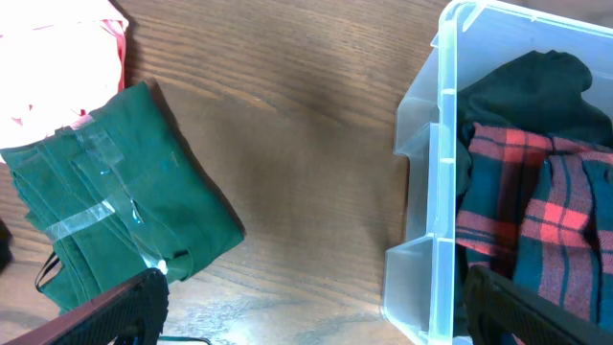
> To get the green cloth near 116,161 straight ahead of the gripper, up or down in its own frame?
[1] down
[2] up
[1]
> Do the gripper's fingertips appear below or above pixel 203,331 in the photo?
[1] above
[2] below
[1]
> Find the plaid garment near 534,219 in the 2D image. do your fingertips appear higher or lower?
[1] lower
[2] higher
[1]
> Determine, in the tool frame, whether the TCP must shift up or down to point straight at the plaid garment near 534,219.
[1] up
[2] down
[2]
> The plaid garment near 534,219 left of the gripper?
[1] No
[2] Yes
[1]
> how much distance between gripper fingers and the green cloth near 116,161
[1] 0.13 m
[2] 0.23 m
[2]
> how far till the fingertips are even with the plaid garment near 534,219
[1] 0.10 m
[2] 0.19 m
[1]
